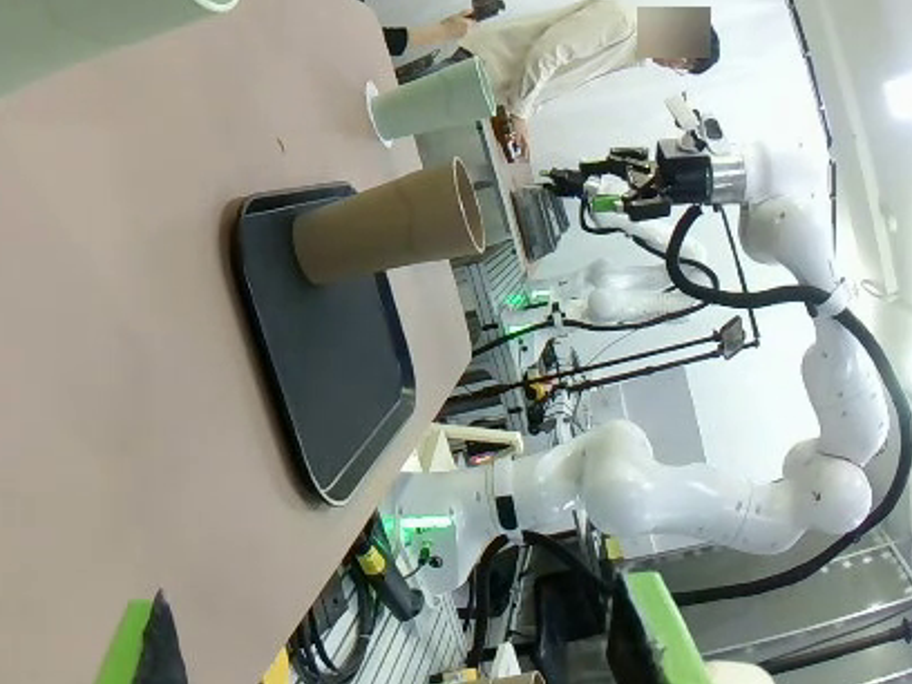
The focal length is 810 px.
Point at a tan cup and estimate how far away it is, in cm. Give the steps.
Position in the image: (421, 217)
Opposite edges: (378, 186), (395, 267)
Size in pixels = √((395 − 378)² + (267 − 186)²) = 83 px
Physical size ≈ 7.1 cm
Depth = focal length × physical size ÷ size in pixels = 810 × 7.1 ÷ 83 = 69.3 cm
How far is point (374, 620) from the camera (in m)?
1.028
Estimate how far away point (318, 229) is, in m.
0.701
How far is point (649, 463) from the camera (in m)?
1.073
